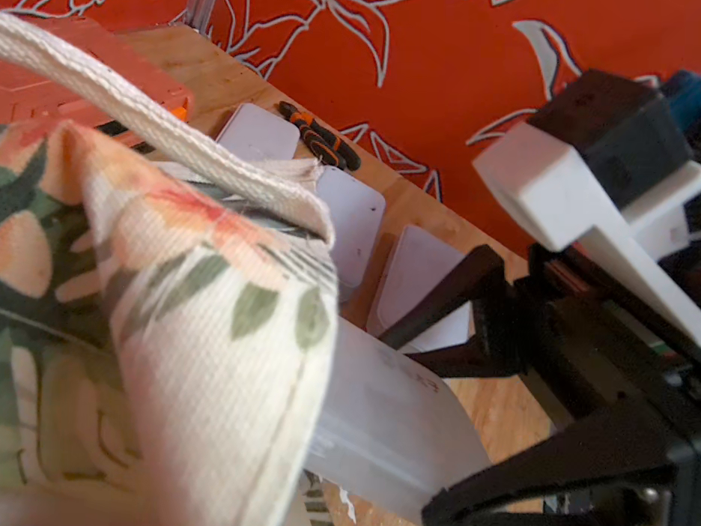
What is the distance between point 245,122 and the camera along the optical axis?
0.622 metres

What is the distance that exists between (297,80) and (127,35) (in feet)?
1.021

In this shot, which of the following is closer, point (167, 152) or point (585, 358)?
point (167, 152)

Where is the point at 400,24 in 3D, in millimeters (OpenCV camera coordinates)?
(67, -343, 809)

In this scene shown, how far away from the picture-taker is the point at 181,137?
0.133 meters

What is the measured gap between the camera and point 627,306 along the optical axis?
237 mm

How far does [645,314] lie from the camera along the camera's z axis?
0.745 feet

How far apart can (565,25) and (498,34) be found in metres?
0.077

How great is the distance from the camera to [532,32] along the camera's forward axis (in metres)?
0.766

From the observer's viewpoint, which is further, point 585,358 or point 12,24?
point 585,358

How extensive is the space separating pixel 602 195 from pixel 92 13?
0.727 m

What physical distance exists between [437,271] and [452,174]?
31.5 centimetres

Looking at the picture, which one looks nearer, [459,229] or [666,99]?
[666,99]

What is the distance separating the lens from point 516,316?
29.0 centimetres

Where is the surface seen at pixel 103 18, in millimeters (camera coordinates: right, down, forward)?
(-370, -350, 686)

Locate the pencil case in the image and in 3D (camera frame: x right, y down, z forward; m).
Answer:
(382, 421), at (0.010, 0.061, 0.224)

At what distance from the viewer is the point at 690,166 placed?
0.191 m

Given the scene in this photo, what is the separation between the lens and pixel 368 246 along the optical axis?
56.8 cm
